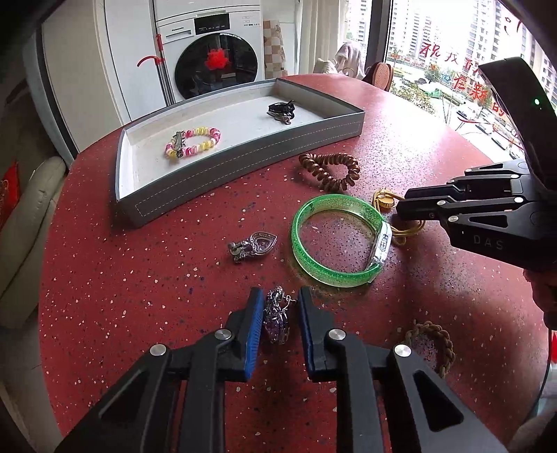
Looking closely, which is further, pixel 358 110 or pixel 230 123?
pixel 230 123

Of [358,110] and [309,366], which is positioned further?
[358,110]

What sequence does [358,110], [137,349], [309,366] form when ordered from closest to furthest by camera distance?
[309,366] → [137,349] → [358,110]

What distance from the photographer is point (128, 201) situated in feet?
0.462

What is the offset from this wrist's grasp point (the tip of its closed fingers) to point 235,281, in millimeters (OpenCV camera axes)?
(-30, -6, 8)

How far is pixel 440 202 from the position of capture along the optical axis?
0.123m

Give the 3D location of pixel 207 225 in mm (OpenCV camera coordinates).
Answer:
(-59, -10, 166)

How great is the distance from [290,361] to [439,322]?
0.109 m

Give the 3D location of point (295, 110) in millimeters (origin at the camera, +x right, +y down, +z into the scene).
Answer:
(21, -194, 286)

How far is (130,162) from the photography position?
22.8cm

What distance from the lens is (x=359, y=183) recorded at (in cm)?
19.4

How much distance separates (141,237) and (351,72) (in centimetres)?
106.7

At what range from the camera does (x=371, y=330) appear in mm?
118

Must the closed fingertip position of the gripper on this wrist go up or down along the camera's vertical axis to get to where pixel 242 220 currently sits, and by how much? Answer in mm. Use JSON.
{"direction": "up", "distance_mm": 49}

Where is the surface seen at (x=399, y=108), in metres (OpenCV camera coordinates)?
(0.251, -0.274, 0.343)

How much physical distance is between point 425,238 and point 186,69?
1.290m

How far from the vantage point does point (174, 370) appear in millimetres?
60

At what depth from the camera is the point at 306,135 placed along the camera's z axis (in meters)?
0.203

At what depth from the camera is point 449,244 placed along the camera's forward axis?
152 millimetres

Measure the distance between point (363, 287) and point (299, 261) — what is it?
4.7cm

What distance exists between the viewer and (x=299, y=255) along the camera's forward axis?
0.447ft

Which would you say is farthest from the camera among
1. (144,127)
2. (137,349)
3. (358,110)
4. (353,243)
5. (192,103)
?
(192,103)

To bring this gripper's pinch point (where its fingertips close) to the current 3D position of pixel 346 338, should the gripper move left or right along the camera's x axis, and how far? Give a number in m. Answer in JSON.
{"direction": "right", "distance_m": 0.025}

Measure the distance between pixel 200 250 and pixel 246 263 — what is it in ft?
0.124

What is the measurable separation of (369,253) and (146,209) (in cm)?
18.4

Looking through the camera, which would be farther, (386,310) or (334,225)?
(334,225)

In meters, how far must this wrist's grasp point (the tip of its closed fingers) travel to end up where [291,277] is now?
0.015
